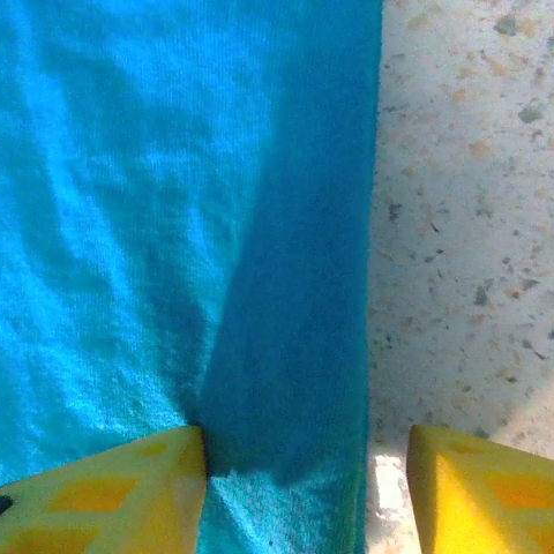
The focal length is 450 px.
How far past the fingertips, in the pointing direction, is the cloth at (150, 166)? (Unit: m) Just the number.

0.02

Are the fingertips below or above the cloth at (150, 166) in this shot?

below

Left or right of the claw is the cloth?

left

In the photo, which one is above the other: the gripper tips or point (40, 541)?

the gripper tips

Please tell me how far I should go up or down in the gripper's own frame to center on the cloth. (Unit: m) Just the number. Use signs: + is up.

0.05

